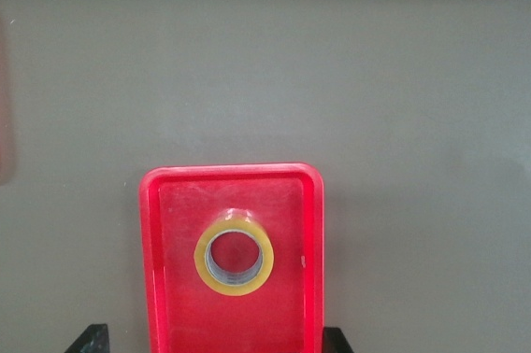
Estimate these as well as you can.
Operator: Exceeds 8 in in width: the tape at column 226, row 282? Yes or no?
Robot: no
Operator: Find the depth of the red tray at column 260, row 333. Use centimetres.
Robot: ~58.3 cm
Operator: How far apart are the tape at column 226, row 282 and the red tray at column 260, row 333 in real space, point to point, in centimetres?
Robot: ~12.3 cm
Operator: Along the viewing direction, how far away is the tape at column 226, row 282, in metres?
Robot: ~0.526 m
